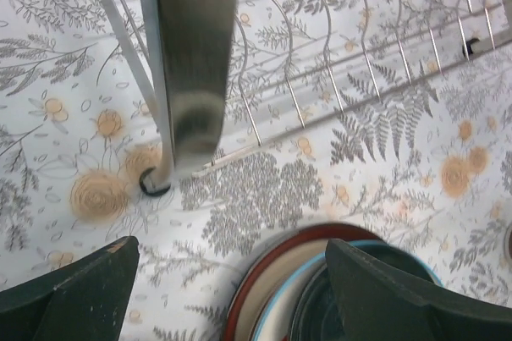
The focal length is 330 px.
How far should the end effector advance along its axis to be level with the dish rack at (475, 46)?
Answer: about 29.7 centimeters
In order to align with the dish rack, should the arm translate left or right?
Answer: right
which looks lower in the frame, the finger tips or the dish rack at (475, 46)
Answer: the finger tips
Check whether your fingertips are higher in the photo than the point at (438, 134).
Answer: no
